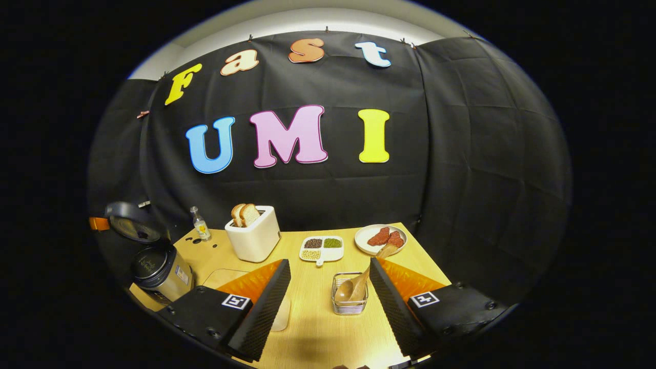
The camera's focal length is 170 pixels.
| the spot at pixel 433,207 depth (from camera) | 851 millimetres. |
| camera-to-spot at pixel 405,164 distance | 837 millimetres. |
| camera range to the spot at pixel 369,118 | 749 millimetres. |
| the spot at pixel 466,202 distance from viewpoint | 643 millimetres. |
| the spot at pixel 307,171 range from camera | 779 millimetres. |
